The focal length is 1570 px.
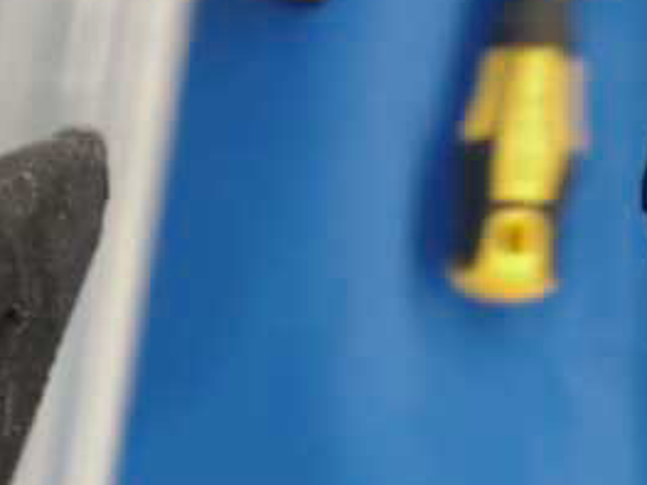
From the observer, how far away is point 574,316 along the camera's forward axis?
36.7cm

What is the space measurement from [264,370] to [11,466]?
0.21 metres

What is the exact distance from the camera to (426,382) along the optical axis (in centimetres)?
36.2

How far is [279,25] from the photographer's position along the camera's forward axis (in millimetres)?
365

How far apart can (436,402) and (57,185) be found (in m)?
0.22

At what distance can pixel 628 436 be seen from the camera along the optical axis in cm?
36.6

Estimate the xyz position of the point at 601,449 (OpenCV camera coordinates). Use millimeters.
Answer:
(64, 48, 365)

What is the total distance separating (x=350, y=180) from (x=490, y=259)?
0.04m

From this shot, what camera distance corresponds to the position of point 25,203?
143 mm

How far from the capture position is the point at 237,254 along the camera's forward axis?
14.16 inches

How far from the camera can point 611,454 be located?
1.198 ft

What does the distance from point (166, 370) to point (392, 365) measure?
0.169ft

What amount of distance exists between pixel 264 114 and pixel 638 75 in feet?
0.30

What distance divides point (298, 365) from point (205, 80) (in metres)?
0.07

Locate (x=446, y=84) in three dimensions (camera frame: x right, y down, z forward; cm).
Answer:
(2.9, -3.7, 36.8)

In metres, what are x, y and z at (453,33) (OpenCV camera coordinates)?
(0.031, -0.050, 0.369)

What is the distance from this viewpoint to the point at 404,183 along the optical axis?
14.37 inches

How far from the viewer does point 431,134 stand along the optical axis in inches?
14.42
